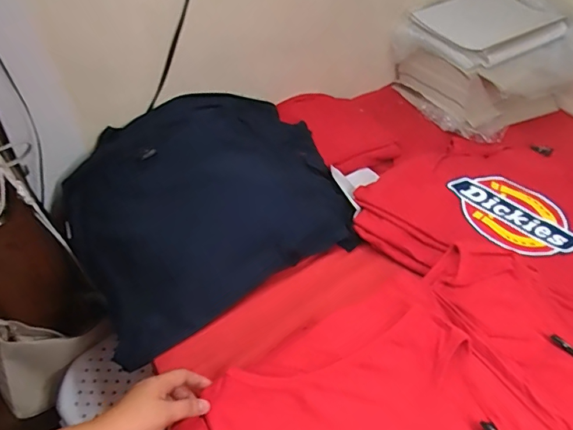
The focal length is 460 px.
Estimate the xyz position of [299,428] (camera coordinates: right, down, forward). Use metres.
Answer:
(0.017, 0.273, 0.592)

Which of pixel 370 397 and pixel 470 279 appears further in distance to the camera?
pixel 470 279

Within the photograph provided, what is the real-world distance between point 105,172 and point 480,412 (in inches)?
27.46

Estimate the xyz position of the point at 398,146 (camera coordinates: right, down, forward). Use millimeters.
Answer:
(235, -144, 974)

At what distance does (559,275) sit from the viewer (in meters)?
0.723

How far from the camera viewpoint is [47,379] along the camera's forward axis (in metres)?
0.914

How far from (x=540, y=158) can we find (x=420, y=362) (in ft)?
1.729

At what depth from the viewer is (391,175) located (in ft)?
2.807

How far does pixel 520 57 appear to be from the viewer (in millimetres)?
994

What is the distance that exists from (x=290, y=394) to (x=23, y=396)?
0.616m

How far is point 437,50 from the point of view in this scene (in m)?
1.009

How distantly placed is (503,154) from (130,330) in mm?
758

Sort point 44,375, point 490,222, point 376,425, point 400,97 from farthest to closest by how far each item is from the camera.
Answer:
1. point 400,97
2. point 44,375
3. point 490,222
4. point 376,425

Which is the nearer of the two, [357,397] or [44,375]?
[357,397]

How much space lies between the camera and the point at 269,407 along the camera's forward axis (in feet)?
1.986

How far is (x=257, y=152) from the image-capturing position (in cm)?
86.1

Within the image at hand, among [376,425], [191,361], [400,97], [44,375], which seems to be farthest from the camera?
[400,97]

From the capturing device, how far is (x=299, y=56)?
1.058m

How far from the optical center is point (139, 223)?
2.496ft

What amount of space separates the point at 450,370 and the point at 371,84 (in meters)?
0.758

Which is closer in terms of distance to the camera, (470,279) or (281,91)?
(470,279)

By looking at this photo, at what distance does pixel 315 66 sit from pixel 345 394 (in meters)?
0.752

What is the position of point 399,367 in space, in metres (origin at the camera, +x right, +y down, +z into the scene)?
(0.153, 0.207, 0.627)
